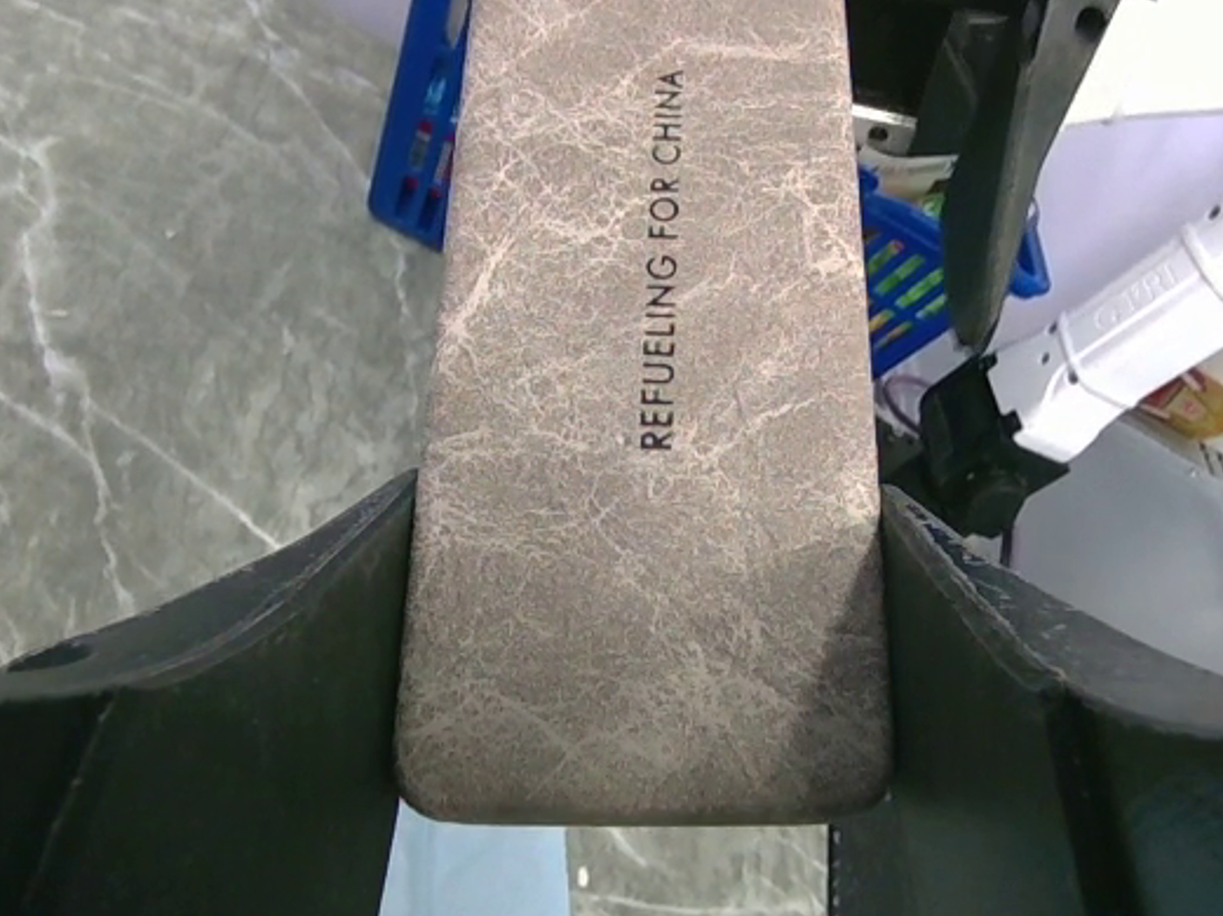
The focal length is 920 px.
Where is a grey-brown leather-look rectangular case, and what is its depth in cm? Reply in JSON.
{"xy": [644, 602], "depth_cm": 12.1}
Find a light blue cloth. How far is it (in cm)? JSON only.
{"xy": [468, 888], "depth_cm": 37.9}
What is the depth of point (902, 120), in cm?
25.8
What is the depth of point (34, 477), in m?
0.38
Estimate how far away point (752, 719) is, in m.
0.12
